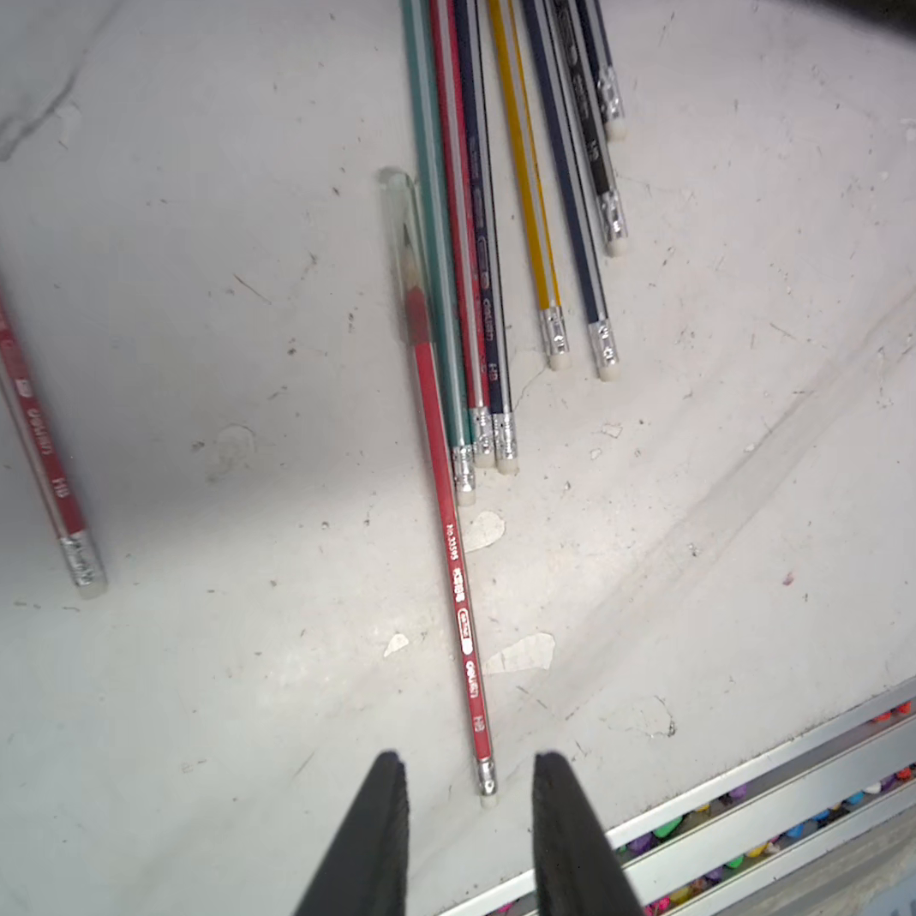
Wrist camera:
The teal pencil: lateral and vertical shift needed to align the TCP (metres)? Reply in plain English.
You'd go 0.019 m left and 0.122 m up.

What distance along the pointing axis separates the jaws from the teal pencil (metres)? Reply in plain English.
About 0.151 m.

